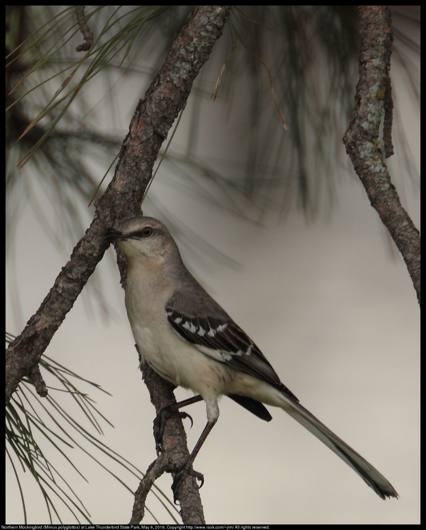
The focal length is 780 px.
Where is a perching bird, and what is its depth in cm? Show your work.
Position in the image: (206, 344)
Opposite edges: (107, 236), (380, 496)
Size in pixels = sqrt((380 - 107)^2 + (496 - 236)^2) = 377 px
True size ≈ 22.0 cm
Distance = focal length * true size / size in pixels = 780 * 22.0 / 377 = 45.5 cm
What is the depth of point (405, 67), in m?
0.50
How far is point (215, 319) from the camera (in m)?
0.47
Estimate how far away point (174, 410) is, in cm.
44.5
